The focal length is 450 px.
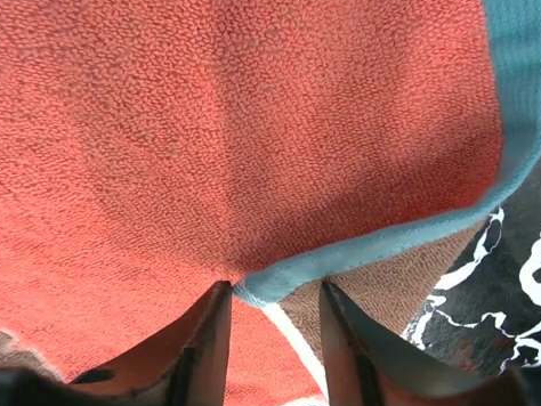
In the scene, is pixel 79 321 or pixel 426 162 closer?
pixel 426 162

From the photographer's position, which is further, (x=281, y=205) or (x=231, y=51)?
(x=281, y=205)

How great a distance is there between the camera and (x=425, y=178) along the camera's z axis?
0.131 metres

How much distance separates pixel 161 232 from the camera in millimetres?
142

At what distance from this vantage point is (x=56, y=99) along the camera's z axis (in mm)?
116

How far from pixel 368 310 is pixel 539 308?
74 mm

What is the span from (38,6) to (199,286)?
95mm

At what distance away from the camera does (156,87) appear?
114mm

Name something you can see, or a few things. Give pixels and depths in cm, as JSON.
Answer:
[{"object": "towel", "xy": [194, 127], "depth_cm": 12.0}]

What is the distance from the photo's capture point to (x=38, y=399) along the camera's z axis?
1.47 inches

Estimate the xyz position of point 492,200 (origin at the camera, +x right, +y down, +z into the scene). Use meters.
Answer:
(0.064, -0.001, 0.127)

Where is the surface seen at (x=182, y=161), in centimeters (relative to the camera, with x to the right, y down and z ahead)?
(-2.5, -1.1, 12.6)

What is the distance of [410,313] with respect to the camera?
0.167 meters

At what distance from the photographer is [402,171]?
0.426 ft

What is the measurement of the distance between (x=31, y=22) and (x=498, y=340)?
0.660 ft

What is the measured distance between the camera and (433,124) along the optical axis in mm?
121

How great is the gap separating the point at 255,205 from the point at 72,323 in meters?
0.091

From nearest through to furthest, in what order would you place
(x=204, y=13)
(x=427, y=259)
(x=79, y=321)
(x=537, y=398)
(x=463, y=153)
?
(x=537, y=398)
(x=204, y=13)
(x=463, y=153)
(x=427, y=259)
(x=79, y=321)
